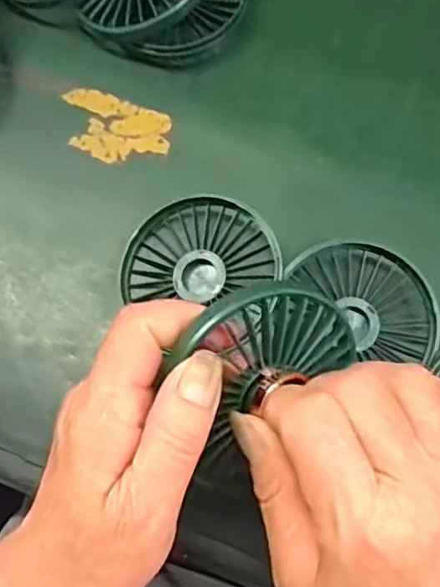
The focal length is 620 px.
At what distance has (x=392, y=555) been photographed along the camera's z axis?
18.4cm

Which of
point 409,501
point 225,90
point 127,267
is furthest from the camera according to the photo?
point 225,90

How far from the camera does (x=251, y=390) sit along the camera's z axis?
0.234 metres

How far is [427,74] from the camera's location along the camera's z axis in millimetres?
382

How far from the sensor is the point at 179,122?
37.2 cm

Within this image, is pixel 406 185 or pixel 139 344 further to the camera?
pixel 406 185

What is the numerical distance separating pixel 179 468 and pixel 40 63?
287 millimetres

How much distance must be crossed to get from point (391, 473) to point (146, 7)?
0.957 ft

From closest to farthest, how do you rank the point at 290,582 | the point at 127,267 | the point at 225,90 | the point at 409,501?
the point at 409,501
the point at 290,582
the point at 127,267
the point at 225,90

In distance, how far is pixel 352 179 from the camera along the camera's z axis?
0.364 metres

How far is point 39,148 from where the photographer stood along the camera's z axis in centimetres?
36.9

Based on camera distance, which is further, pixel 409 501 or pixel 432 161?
pixel 432 161

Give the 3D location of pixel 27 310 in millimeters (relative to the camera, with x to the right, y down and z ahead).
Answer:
(-107, 10, 342)

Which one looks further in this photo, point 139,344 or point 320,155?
point 320,155

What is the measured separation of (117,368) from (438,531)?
114 millimetres

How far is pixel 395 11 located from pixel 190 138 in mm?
151

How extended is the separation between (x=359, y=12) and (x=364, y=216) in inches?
5.28

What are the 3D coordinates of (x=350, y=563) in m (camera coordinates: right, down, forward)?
(0.039, 0.081, 0.185)

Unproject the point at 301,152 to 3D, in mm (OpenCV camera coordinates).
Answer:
(47, -82, 369)

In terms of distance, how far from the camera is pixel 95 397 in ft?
0.676

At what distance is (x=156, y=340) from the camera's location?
219mm

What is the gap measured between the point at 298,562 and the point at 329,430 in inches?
1.95

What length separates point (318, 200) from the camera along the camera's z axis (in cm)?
35.8
